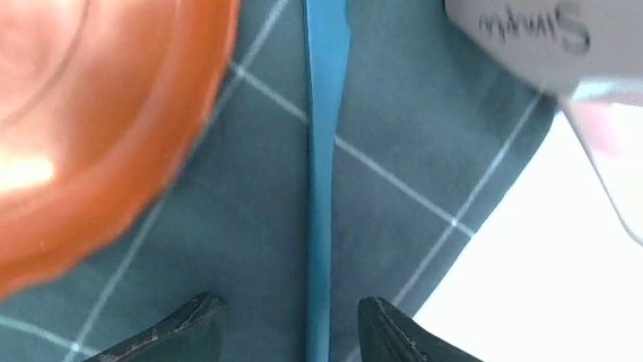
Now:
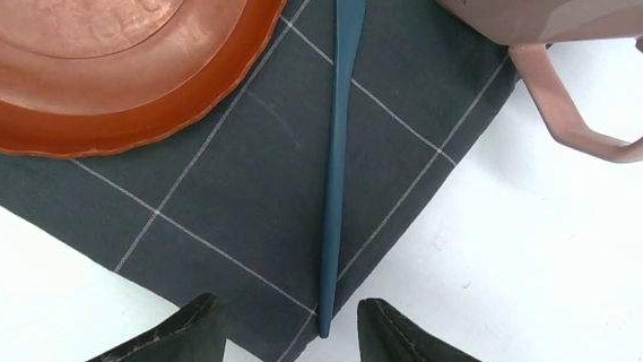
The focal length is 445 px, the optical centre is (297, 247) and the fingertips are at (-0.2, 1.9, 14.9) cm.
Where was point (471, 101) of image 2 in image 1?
[496, 153]
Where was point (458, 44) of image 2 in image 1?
[477, 75]
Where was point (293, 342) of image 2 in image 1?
out of view
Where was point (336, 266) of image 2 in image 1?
out of view
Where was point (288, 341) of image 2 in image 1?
out of view
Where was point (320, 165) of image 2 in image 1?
[297, 253]
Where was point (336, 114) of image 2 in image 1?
[315, 186]
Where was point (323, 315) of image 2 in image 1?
out of view
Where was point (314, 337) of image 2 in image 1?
out of view
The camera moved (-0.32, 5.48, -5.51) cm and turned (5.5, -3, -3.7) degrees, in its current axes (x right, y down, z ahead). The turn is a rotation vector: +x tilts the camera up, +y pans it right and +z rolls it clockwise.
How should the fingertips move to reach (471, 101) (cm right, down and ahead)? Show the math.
In image 1: (496, 153)
Lens distortion: small
Corrected for the turn = (496, 153) rotated by (-5.5, 3, 3.7) degrees = (526, 209)
Disparity in y = 209 − 101 = 108 px
Pixels from centre = 209 − 247 = -38 px
Depth = (focal length × move down − pixels from centre × move ahead) ÷ disparity = (445 × 5.48 − (-38) × (-5.51)) ÷ 108 = (2438.6 − 209.38) ÷ 108 = 2229.22 ÷ 108 = 20.6 cm
Right of the camera = (x − centre x) × depth ÷ focal length = (471 − 297) × 20.6 ÷ 445 = 8.1 cm
Down from the camera = (y − centre y) × depth ÷ focal length = (101 − 247) × 20.6 ÷ 445 = -6.8 cm
Offset = (right, down, depth) − fingertips = (8.1, -6.8, 20.6) − (-0.2, 1.9, 14.9) = (8.3, -8.7, 5.7) cm
Would the fingertips close on that exact spot? no
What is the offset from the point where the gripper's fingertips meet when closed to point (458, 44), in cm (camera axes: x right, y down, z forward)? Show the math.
In image 1: (477, 75)
Lens distortion: small
Corrected for the turn = (477, 75) rotated by (-5.5, 3, 3.7) degrees = (508, 132)
Disparity in y = 132 − 44 = 88 px
Pixels from centre = 132 − 247 = -115 px
Depth = (focal length × move down − pixels from centre × move ahead) ÷ disparity = (445 × 5.48 − (-115) × (-5.51)) ÷ 88 = (2438.6 − 633.65) ÷ 88 = 1804.95 ÷ 88 = 20.5 cm
Right of the camera = (x − centre x) × depth ÷ focal length = (458 − 297) × 20.5 ÷ 445 = 7.4 cm
Down from the camera = (y − centre y) × depth ÷ focal length = (44 − 247) × 20.5 ÷ 445 = -9.4 cm
Offset = (right, down, depth) − fingertips = (7.4, -9.4, 20.5) − (-0.2, 1.9, 14.9) = (7.6, -11.3, 5.6) cm
Would the fingertips close on that exact spot? no
